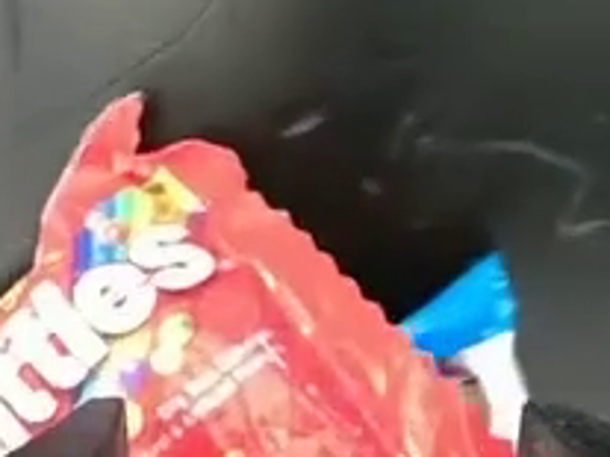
### What is the direct line distance between the spot at x=302, y=384 and the spot at x=390, y=92? [mm] Leave out the unit.
42

### Under 100 millimetres from the camera, the spot at x=602, y=246? (Y/N)
N

### camera to the spot at x=322, y=13 distance pls
[mm] Leave out the unit.
130

### Distance of the spot at x=302, y=384 from the lens? [mm] Leave out the unit.
117

### What is the Euclidean distance between the spot at x=322, y=13 and the spot at x=602, y=246? [mm] Leave out the unit.
51

### Does the gap between the lens and the spot at x=396, y=193 exceed 240 millimetres? (Y/N)
N

